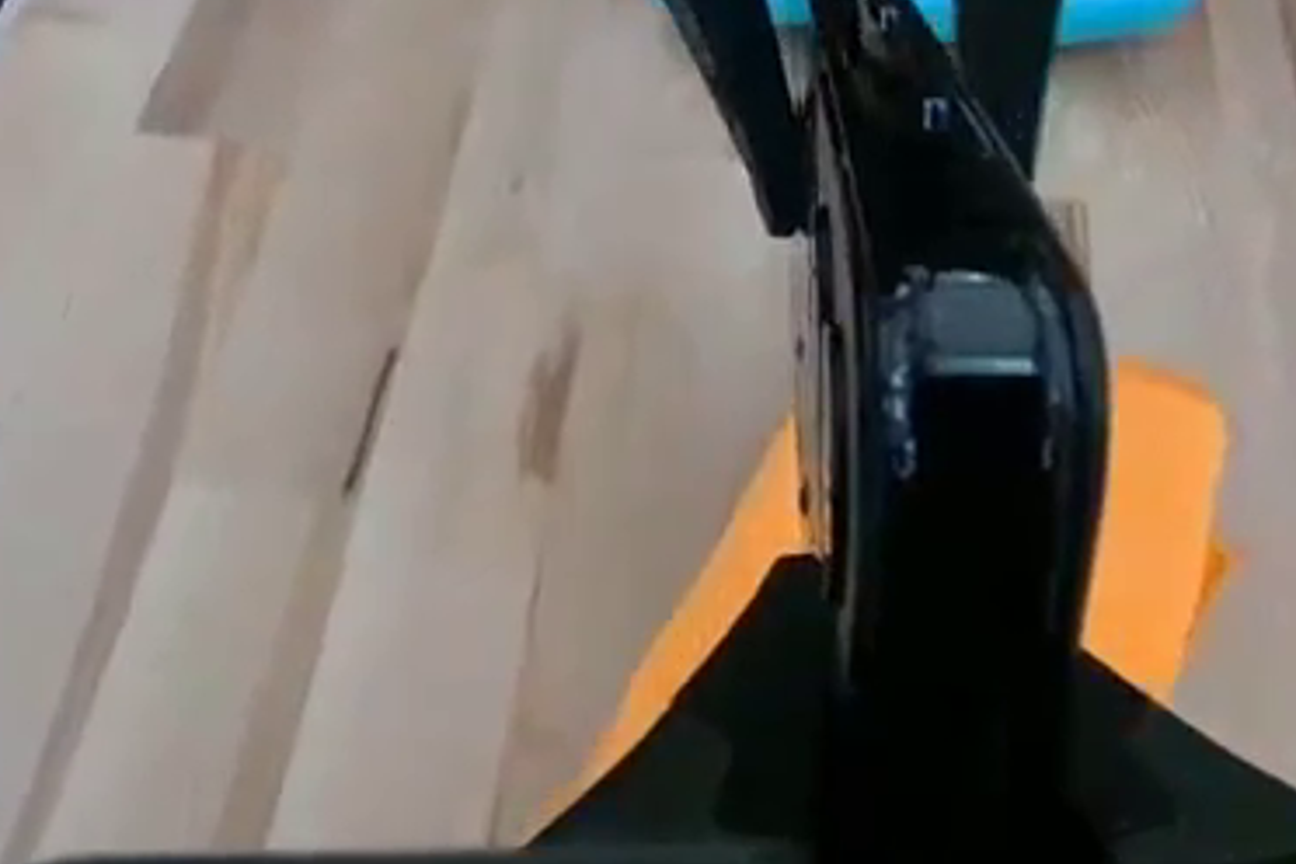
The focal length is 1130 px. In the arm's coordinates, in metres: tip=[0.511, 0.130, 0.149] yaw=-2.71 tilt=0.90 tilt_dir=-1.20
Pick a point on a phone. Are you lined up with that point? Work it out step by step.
Phone: pixel (942, 384)
Going straight down, the gripper lands at: (889, 613)
Gap right in the image: about -0.006 m, after correcting for the viewing angle (in raw pixels, the point is right of the landing spot)
Gap up in the image: about -0.009 m, after correcting for the viewing angle (in raw pixels, the point is above the landing spot)
Image right, in the arm's axes = (cos(yaw), sin(yaw)) = (cos(-2.71), sin(-2.71)) = (-0.908, -0.418)
Image up, in the arm's axes = (-sin(yaw), cos(yaw)) = (0.418, -0.908)
Move = gap right * image right + gap up * image up = -0.006 * (-0.908, -0.418) + (-0.009) * (0.418, -0.908) = (0.002, 0.011) m
Target = tip + move = (0.511, 0.130) + (0.002, 0.011) = (0.513, 0.141) m
Distance to move = sqrt(0.002^2 + 0.011^2) = 0.011 m
Lined up (within 0.02 m)? 0.011 < 0.02, so yes
